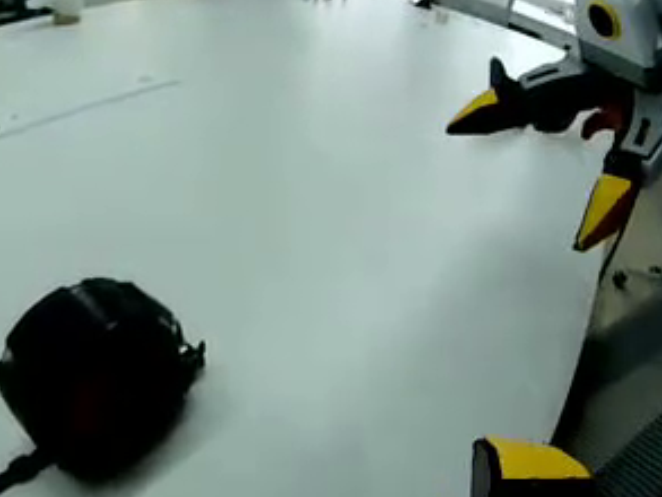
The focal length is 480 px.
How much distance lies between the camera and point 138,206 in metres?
0.374

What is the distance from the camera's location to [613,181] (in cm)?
25.4

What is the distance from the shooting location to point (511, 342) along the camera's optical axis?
13.17 inches

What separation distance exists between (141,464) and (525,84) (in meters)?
0.341

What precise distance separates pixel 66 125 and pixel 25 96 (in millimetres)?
136

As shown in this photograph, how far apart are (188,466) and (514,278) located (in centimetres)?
30.1

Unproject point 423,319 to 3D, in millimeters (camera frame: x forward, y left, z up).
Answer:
(336, -68, -50)

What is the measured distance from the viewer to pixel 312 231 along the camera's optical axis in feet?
1.288

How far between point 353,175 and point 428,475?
0.313 meters

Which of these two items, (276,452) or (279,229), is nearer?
(276,452)

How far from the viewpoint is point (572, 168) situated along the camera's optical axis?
63.3cm

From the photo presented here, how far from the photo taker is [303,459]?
0.774 feet

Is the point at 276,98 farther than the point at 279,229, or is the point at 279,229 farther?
the point at 276,98

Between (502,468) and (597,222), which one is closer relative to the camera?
(502,468)

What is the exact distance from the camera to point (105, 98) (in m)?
0.540

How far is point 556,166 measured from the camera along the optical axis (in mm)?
627

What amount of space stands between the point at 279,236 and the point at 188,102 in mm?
288

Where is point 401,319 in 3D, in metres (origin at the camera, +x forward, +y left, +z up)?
(0.332, -0.050, -0.049)

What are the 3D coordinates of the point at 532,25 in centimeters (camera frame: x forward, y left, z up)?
(285.5, -148.5, 146.6)

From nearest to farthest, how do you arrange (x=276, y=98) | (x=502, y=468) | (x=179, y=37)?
(x=502, y=468) → (x=276, y=98) → (x=179, y=37)

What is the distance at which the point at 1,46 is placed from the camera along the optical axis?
0.697 meters

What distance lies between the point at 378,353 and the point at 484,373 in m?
0.077

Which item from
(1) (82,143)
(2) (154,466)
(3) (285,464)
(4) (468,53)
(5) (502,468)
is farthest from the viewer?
(4) (468,53)
